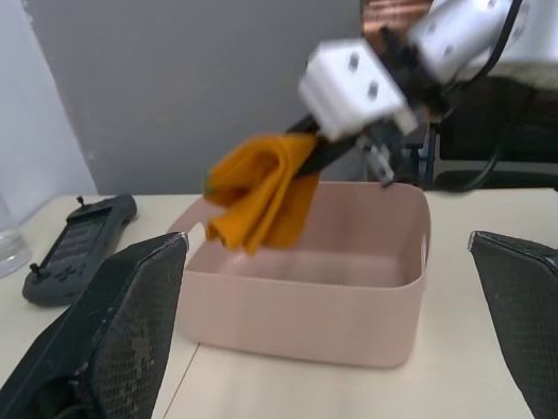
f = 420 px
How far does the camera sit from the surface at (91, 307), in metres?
0.065 m

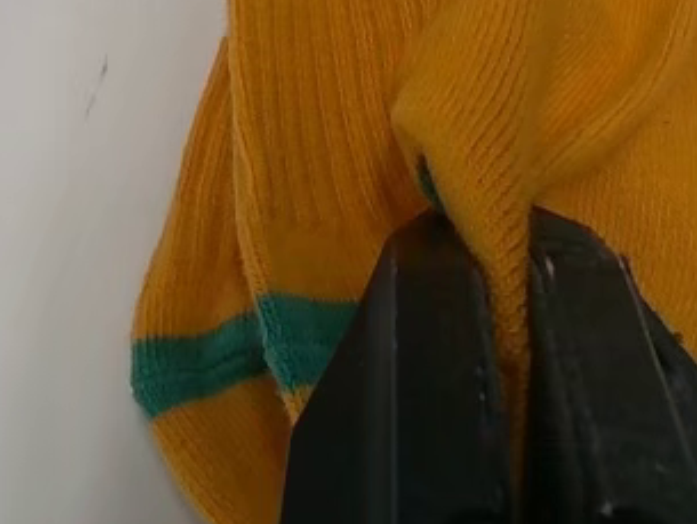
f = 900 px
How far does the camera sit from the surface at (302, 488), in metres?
0.064 m

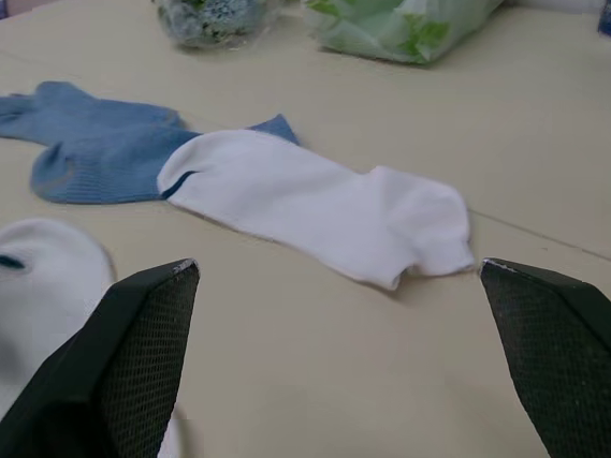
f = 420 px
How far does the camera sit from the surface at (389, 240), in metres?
0.244 m

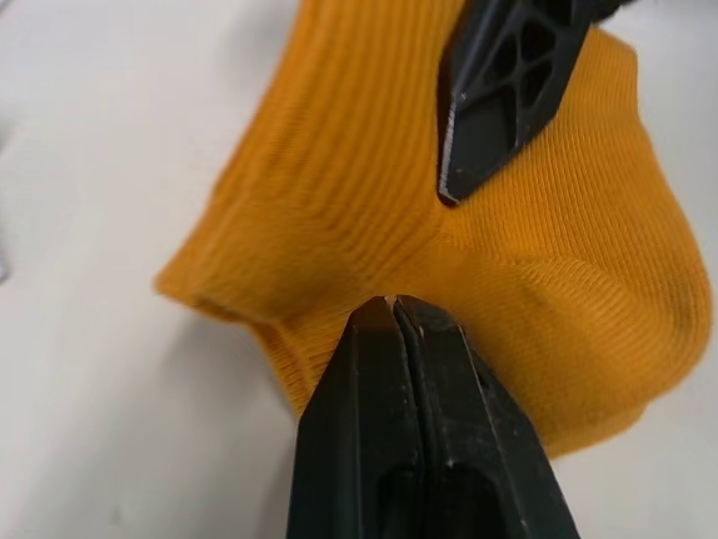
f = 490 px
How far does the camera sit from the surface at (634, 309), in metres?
0.092 m

